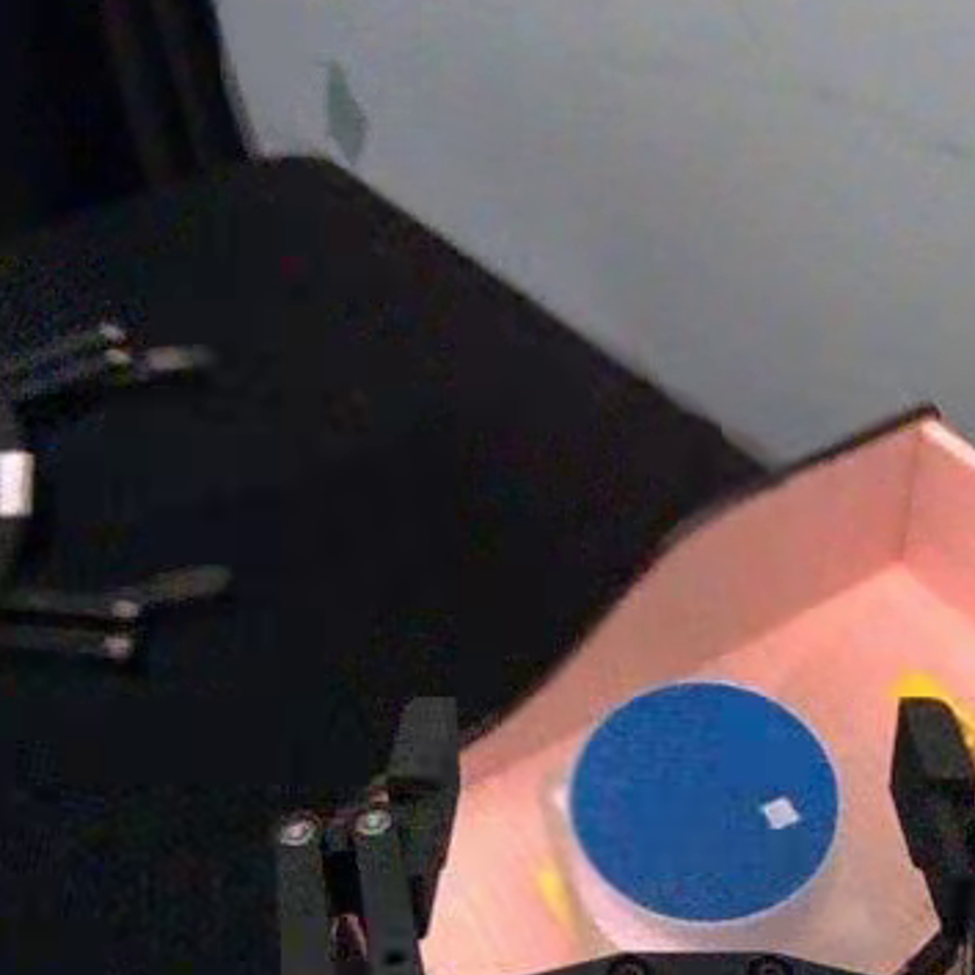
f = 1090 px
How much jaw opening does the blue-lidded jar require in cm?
5.1 centimetres
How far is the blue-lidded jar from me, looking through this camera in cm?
20.5 centimetres
